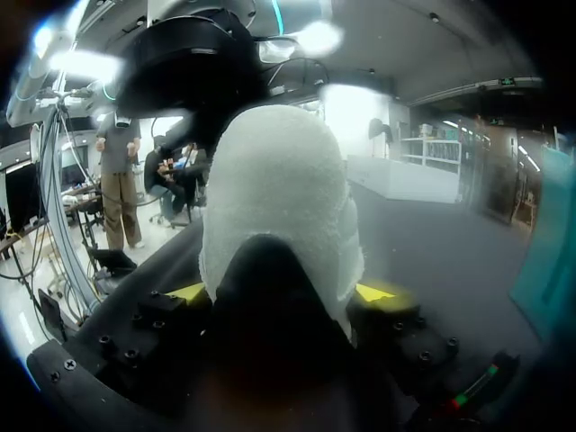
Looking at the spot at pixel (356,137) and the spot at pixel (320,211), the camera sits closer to the spot at pixel (320,211).
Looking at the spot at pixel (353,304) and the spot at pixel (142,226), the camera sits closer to the spot at pixel (353,304).
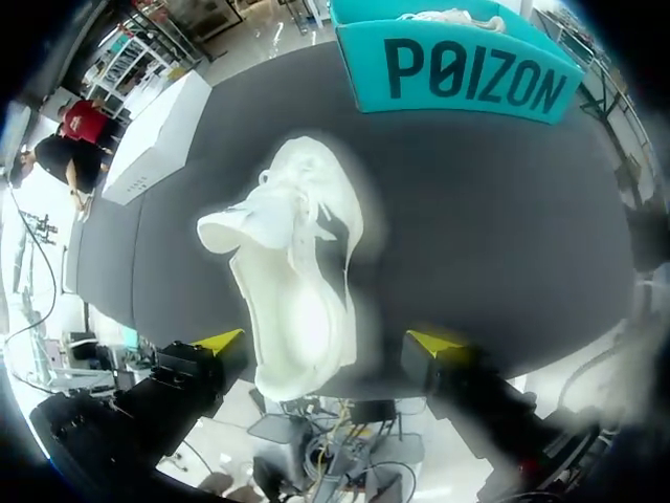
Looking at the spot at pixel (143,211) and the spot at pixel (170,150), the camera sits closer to the spot at pixel (170,150).
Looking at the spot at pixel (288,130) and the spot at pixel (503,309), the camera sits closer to the spot at pixel (503,309).
